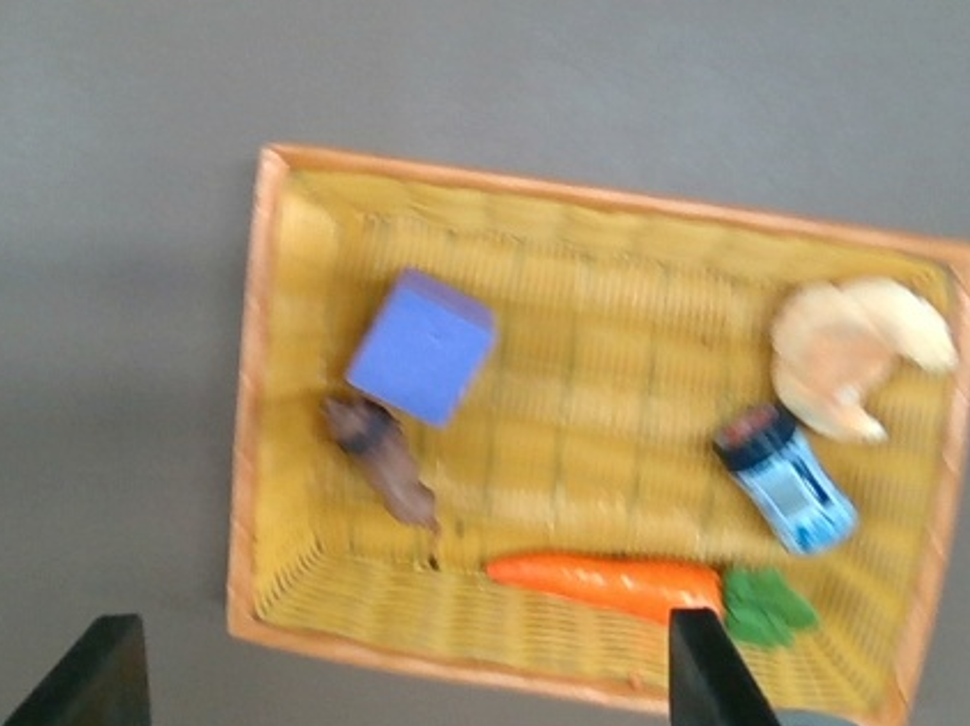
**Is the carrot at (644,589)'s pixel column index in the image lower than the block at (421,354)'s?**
No.

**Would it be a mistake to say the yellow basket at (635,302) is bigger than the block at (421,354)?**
No.

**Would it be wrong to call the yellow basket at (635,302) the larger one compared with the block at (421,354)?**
No.

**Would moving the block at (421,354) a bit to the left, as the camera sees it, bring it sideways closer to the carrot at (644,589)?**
No.

